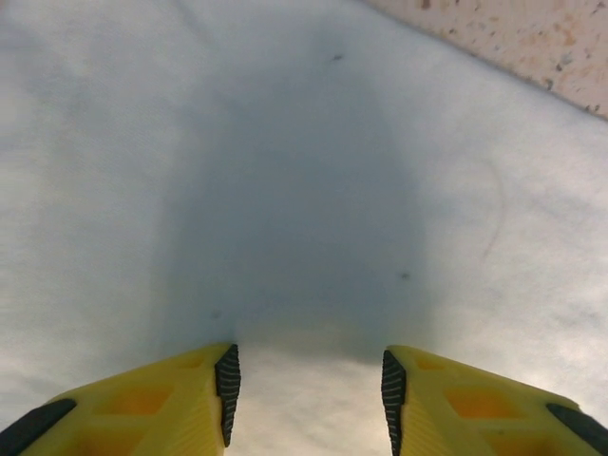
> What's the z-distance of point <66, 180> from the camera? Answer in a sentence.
It's 9.0 cm away.
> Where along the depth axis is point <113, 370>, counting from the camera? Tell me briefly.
Roughly 9.4 cm.
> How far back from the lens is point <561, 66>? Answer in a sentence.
I'd estimate 9.9 cm.
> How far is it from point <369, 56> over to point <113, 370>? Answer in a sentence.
They're about 10.4 cm apart.
